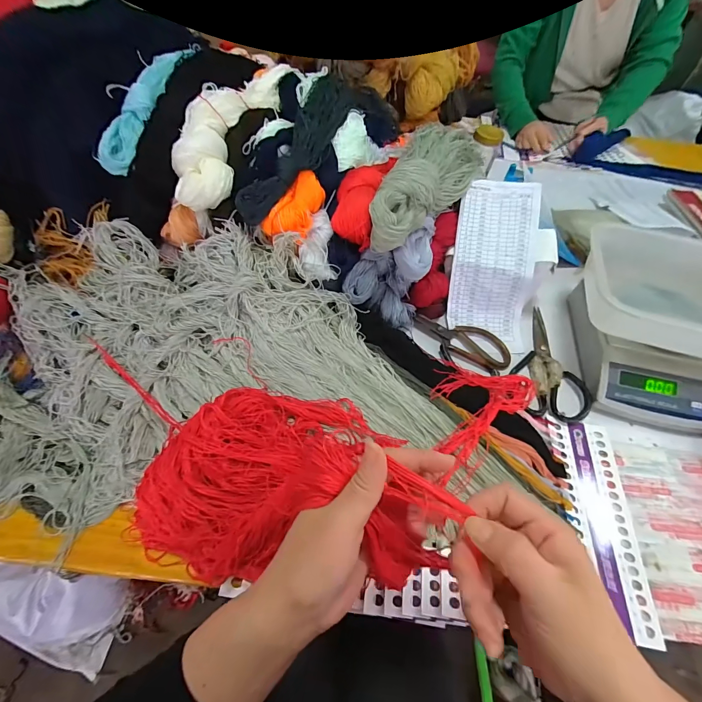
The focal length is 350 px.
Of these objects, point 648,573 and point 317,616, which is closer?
point 317,616

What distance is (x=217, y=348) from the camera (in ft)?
1.481

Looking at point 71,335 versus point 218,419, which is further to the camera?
point 71,335

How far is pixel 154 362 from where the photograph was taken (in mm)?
434

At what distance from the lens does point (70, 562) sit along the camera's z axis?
1.226 feet

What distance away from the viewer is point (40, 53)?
441mm

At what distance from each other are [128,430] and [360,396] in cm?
27.7

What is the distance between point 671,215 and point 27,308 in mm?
1181

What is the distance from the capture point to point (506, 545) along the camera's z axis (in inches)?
7.65

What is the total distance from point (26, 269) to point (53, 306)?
59 millimetres

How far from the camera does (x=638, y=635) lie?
35.7 cm

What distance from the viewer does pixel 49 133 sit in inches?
17.17

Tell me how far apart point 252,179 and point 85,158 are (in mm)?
212

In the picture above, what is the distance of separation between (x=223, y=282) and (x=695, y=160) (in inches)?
53.83

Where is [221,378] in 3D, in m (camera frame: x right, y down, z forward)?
(-0.164, 0.034, 0.444)

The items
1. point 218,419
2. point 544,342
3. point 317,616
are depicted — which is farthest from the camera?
point 544,342

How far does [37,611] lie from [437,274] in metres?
0.997

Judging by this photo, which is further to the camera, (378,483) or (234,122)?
(234,122)

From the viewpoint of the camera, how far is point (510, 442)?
44.0cm

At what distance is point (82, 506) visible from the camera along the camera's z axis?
39.4cm

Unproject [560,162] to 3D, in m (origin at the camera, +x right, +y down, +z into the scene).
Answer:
(0.566, -0.508, 0.949)

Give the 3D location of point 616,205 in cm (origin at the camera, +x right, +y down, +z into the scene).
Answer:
(60.4, -33.1, 79.8)

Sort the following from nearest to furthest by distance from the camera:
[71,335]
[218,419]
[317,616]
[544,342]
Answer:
[317,616]
[218,419]
[71,335]
[544,342]
